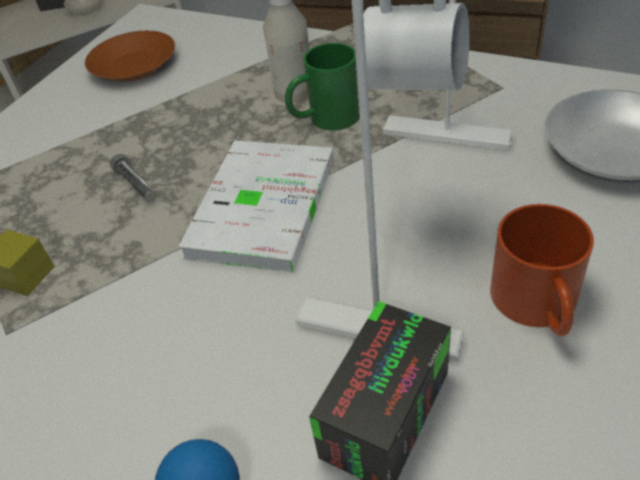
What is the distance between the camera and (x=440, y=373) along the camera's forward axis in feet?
1.873

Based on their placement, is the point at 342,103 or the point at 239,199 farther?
the point at 342,103

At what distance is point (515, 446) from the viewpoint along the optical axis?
0.549 metres

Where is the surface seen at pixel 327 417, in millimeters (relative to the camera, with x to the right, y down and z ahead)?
(6, 136, 505)

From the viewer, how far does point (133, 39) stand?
107.9 centimetres

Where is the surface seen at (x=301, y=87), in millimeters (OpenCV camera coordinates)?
(-26, -212, 915)

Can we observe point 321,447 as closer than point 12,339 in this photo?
Yes

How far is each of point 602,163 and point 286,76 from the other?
1.377 feet

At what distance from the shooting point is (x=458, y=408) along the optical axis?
0.579 meters

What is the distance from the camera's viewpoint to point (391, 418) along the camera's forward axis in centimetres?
49.9

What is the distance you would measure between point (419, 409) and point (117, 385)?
11.48 inches

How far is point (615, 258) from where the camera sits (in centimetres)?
67.8

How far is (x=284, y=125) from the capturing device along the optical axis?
895 mm

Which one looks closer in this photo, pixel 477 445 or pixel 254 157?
pixel 477 445

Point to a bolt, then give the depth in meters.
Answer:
(132, 176), 0.820 meters

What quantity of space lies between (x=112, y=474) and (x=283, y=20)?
0.576m

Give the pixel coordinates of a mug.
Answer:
(328,87)

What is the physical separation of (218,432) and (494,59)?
0.668 m

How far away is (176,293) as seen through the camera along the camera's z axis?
2.315 ft
